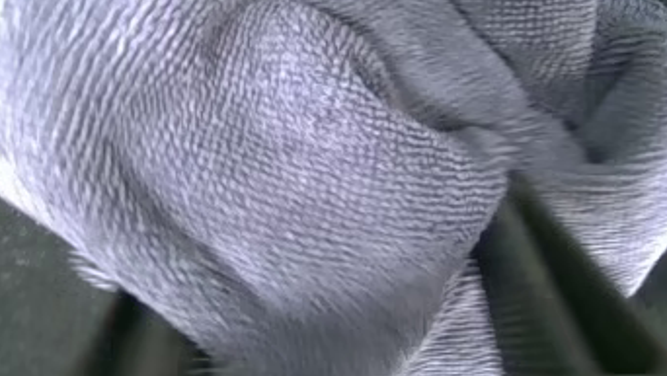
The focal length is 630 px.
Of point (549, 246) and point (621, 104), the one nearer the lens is point (549, 246).
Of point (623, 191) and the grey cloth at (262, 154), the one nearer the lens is the grey cloth at (262, 154).
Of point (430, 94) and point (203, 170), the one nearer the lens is point (203, 170).
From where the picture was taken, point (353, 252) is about 3.4 in away.
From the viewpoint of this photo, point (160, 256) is 3.1 in away.
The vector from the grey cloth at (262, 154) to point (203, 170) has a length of 0.3 in.
